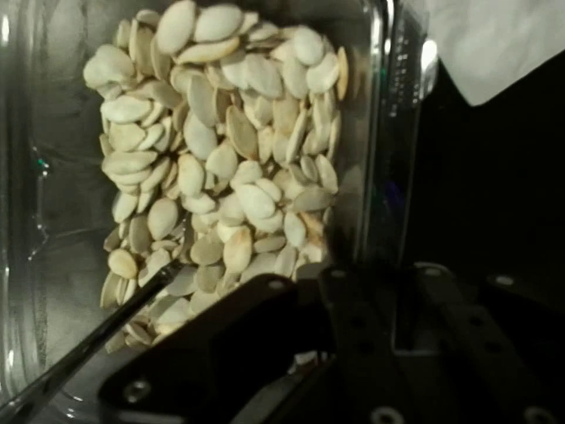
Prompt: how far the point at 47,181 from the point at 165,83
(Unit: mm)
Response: 88 millimeters

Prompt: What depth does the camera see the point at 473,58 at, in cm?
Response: 21.7 centimeters

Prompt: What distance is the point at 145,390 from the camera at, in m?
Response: 0.083 meters

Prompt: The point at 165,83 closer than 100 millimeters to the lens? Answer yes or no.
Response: No

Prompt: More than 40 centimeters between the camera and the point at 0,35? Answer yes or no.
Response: No

